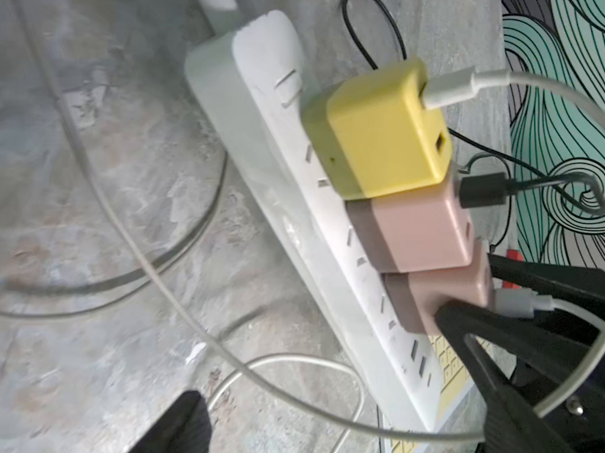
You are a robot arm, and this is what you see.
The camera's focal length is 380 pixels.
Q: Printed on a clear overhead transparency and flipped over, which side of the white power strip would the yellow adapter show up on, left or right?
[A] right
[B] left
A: B
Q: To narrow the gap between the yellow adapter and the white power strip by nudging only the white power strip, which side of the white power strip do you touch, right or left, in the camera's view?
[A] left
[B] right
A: A
